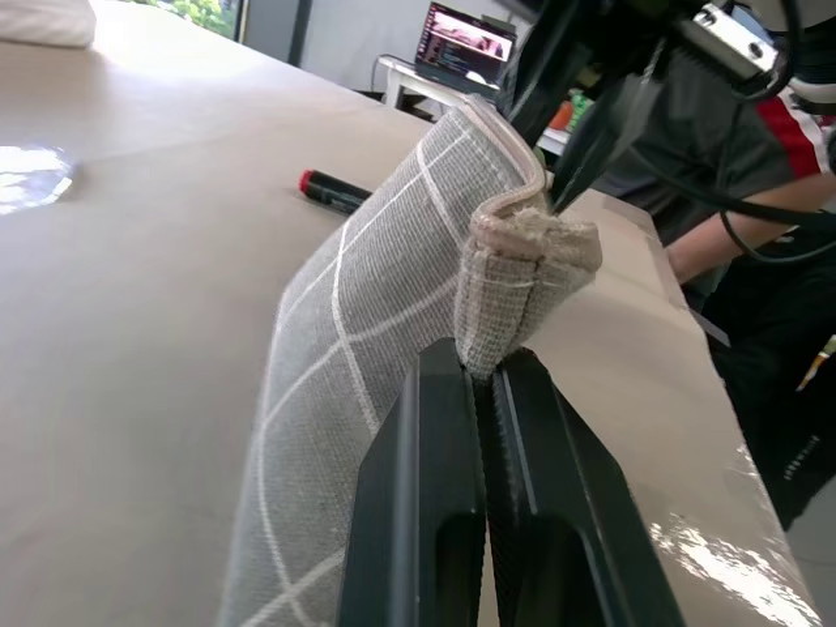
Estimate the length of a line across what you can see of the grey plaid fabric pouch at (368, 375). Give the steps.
Physical size ≈ 11.5 cm
Edges: (229, 561), (534, 156)
Size in the image = √((534 - 229)² + (561 - 156)²) = 507 px
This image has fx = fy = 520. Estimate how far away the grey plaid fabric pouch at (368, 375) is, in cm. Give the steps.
Depth = focal length · physical size / size in the image = 520 · 11.5 / 507 = 11.8 cm
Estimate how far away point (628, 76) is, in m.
0.168
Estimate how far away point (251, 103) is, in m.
0.470
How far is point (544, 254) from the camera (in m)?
0.073
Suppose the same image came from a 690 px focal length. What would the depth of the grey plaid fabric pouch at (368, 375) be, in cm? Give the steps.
Depth = focal length · physical size / size in the image = 690 · 11.5 / 507 = 15.7 cm
